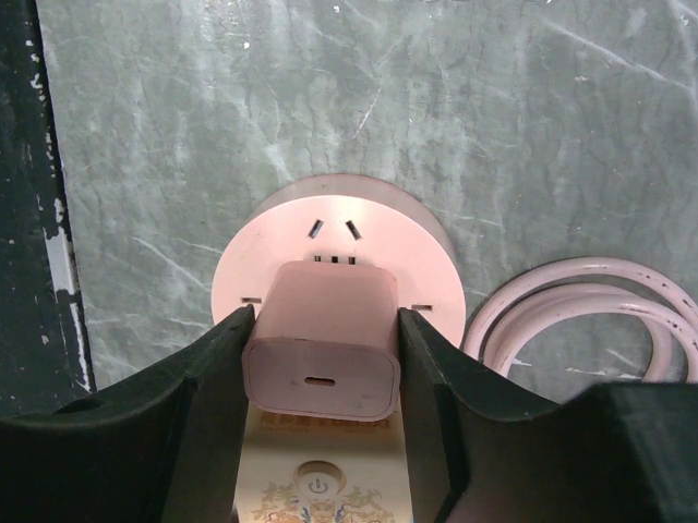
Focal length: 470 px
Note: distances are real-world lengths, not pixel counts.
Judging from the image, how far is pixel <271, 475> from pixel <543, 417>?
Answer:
approx. 0.112 m
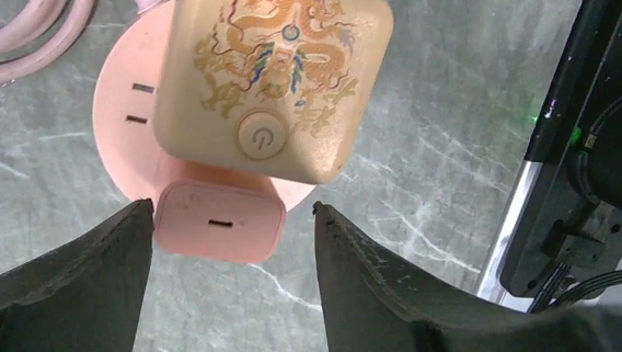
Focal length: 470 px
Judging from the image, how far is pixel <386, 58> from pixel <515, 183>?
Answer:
approx. 0.110 m
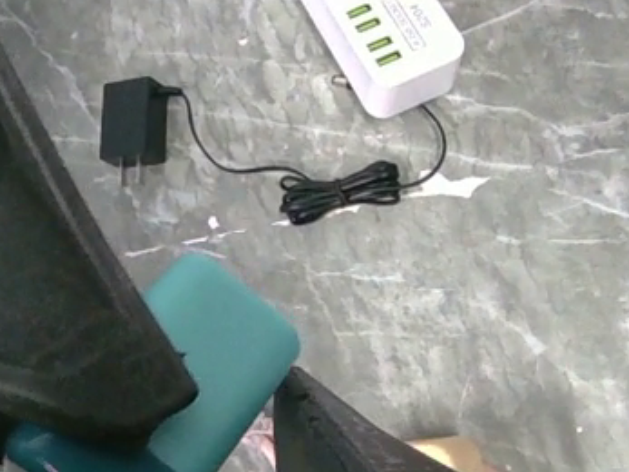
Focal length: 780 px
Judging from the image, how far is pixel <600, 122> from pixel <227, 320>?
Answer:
approx. 0.327 m
